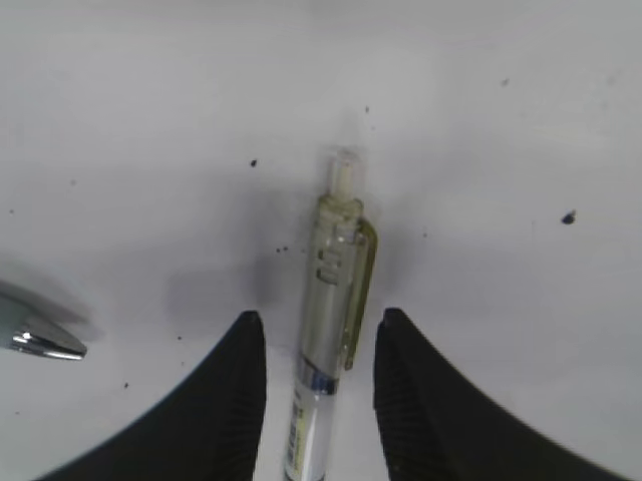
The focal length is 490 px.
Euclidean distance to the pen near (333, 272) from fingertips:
0.014m
